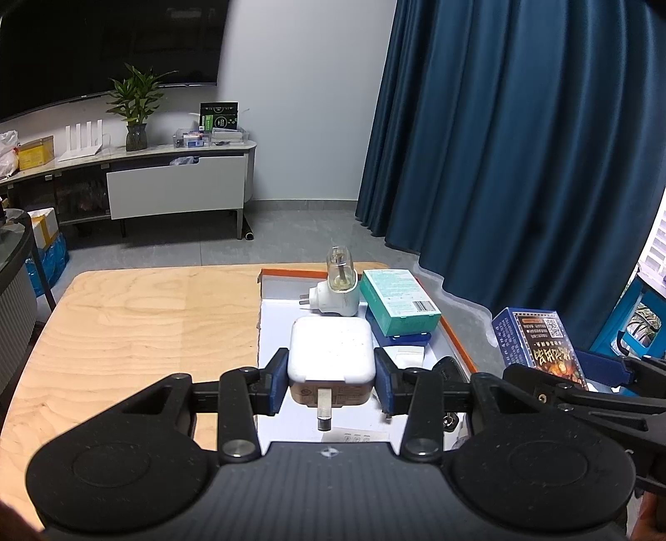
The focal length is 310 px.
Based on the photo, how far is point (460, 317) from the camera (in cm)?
118.7

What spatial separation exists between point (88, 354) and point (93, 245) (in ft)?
4.276

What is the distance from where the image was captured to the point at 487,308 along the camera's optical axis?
1.190 m

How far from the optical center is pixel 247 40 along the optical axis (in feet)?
3.880

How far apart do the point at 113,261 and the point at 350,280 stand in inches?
48.88

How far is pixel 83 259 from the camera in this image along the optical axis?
3.605 feet

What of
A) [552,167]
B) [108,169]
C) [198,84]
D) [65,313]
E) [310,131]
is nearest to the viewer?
[65,313]

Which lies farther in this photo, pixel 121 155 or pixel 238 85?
pixel 238 85

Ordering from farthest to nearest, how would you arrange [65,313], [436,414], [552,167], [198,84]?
[198,84] → [552,167] → [65,313] → [436,414]

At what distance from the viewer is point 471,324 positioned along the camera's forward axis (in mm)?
1151

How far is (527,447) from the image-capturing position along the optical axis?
0.168 feet

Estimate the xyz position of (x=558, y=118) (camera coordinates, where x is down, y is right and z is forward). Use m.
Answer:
(-0.563, 0.767, 0.726)

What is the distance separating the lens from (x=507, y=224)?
102.5 centimetres

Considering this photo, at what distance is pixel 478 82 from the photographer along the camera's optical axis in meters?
0.973

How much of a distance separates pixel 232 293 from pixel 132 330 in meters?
0.160

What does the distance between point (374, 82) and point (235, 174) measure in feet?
3.334

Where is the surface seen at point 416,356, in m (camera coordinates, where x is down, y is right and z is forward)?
(0.073, 0.086, 0.305)

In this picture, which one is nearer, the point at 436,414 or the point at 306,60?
the point at 436,414

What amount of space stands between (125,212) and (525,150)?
1.588 m

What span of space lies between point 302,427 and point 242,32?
5.663ft

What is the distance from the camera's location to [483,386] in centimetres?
8.7

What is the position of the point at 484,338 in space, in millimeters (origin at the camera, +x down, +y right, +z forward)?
(205, 589, 1088)

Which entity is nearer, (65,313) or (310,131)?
(65,313)
